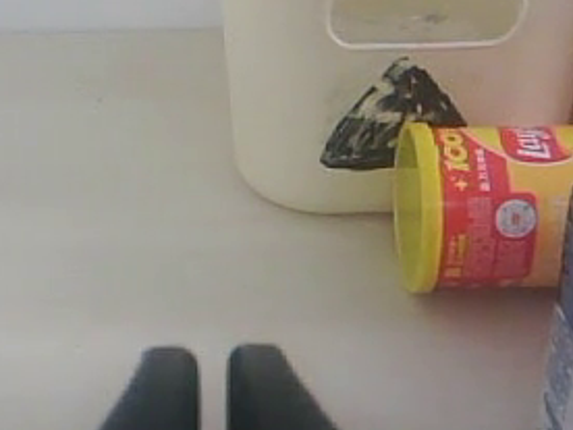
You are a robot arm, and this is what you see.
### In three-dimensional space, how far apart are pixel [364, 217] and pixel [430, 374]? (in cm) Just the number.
11.2

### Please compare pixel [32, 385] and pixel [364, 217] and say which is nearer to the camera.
pixel [32, 385]

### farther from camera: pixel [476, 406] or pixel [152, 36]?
pixel [152, 36]

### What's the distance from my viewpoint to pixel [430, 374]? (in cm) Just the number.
41.5

